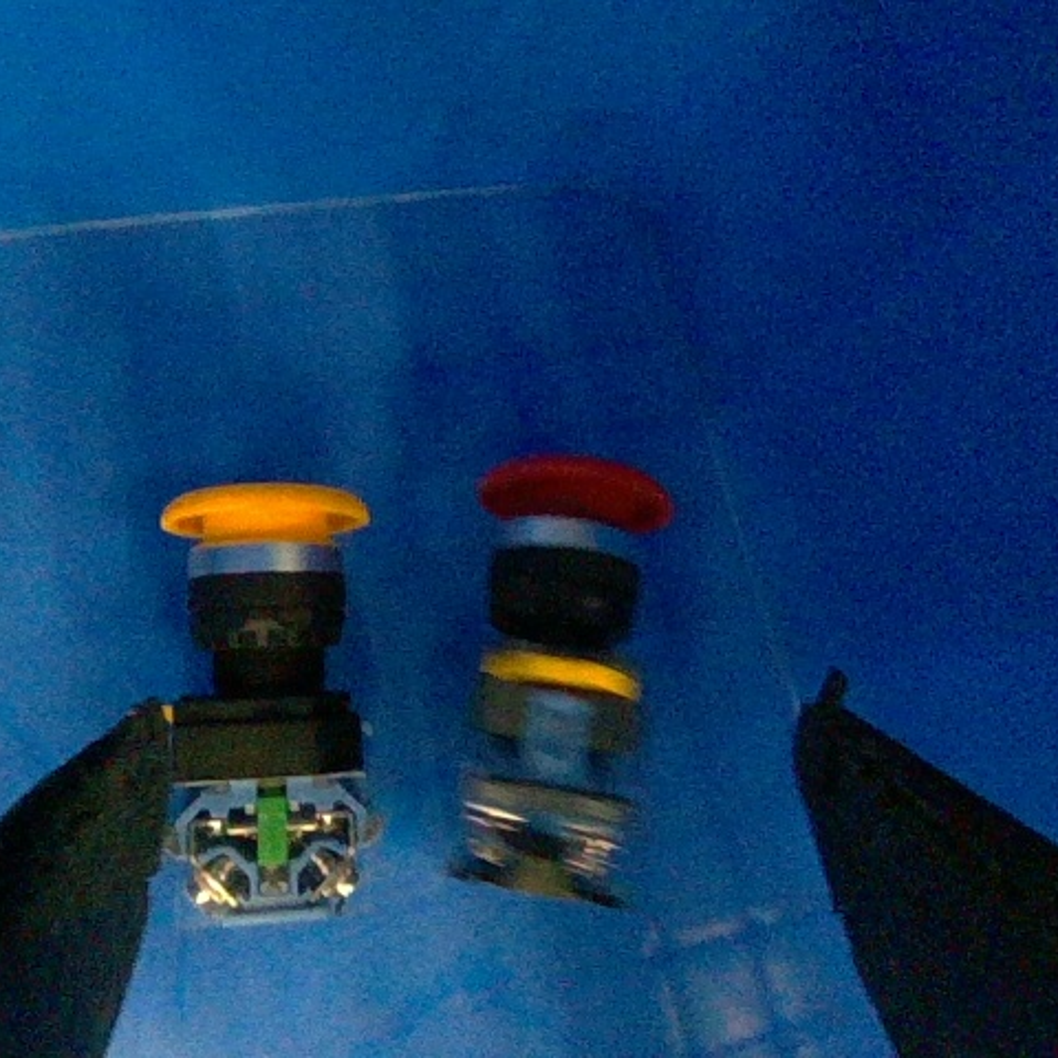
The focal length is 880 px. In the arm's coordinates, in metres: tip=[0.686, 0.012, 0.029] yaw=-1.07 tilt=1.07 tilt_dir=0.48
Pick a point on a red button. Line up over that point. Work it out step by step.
Red button: at (574, 497)
Spot straight below the gripper: (417, 880)
Offset right in the image: about 0.028 m
Offset up in the image: about 0.066 m
Image right, in the arm's axes = (cos(yaw), sin(yaw)) = (cos(-1.07), sin(-1.07)) = (0.480, -0.877)
Image up, in the arm's axes = (-sin(yaw), cos(yaw)) = (0.877, 0.480)
Move = offset right * image right + offset up * image up = 0.028 * (0.480, -0.877) + 0.066 * (0.877, 0.480) = (0.071, 0.007) m
Target = tip + move = (0.686, 0.012) + (0.071, 0.007) = (0.757, 0.019) m
Distance to move = sqrt(0.071^2 + 0.007^2) = 0.071 m
Lined up already (within 0.02 m)? 0.071 >= 0.02, so no
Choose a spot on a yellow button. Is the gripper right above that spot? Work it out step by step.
Yellow button: at (263, 514)
Spot straight below the gripper: (417, 880)
Offset right in the image: about -0.032 m
Offset up in the image: about 0.056 m
Image right, in the arm's axes = (cos(yaw), sin(yaw)) = (cos(-1.07), sin(-1.07)) = (0.480, -0.877)
Image up, in the arm's axes = (-sin(yaw), cos(yaw)) = (0.877, 0.480)
Move = offset right * image right + offset up * image up = -0.032 * (0.480, -0.877) + 0.056 * (0.877, 0.480) = (0.034, 0.055) m
Target = tip + move = (0.686, 0.012) + (0.034, 0.055) = (0.720, 0.067) m
Distance to move = sqrt(0.034^2 + 0.055^2) = 0.065 m
Lined up (within 0.02 m)? 0.065 >= 0.02, so no
